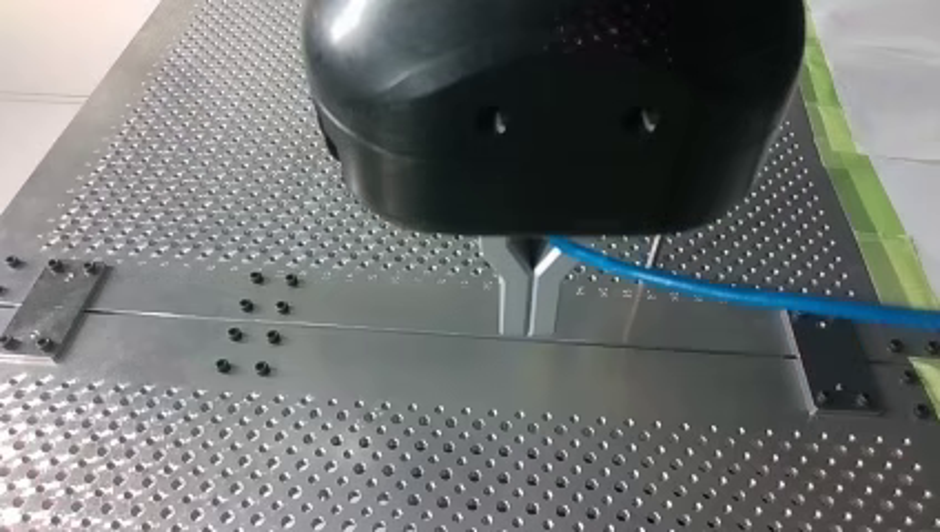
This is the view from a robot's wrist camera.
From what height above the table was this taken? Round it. 17 inches.
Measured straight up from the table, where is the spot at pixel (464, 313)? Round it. 0 inches.
